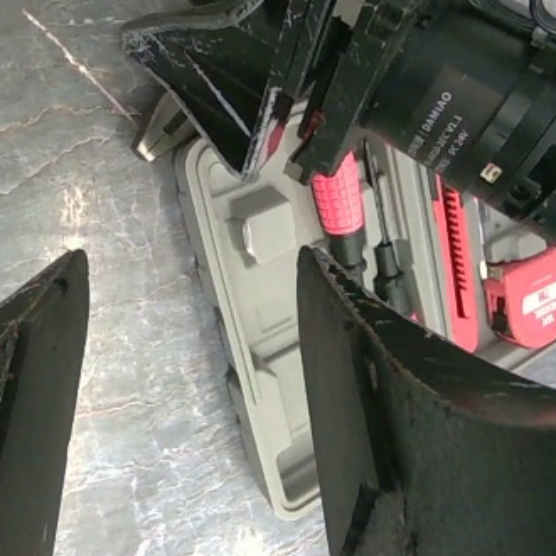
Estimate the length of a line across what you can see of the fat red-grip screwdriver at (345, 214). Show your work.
Actual size: about 2.1 cm
Edge pixels: (321, 218), (362, 212)
Size in pixels = sqrt((362 - 321)^2 + (218 - 212)^2) = 41 px
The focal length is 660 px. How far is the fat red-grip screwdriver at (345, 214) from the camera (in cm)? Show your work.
Distance from the camera = focal length * actual size / size in pixels = 660 * 2.1 / 41 = 33.8 cm
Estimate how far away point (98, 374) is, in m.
0.300
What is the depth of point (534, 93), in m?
0.179
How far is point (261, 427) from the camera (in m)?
0.340
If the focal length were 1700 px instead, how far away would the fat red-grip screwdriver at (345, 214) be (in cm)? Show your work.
Distance from the camera = focal length * actual size / size in pixels = 1700 * 2.1 / 41 = 87.1 cm
